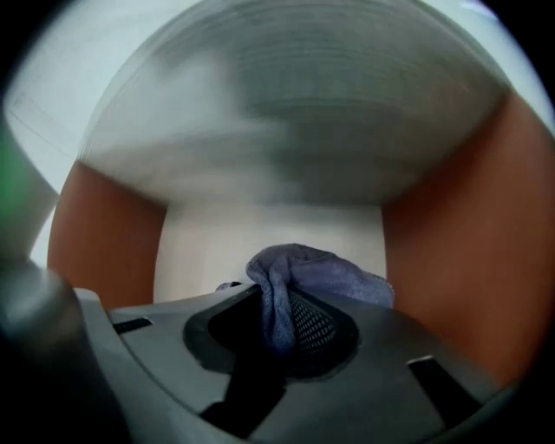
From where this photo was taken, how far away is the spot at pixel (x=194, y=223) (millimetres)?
143

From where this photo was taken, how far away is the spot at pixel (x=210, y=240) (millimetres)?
134

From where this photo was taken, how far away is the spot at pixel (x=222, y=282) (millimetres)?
119

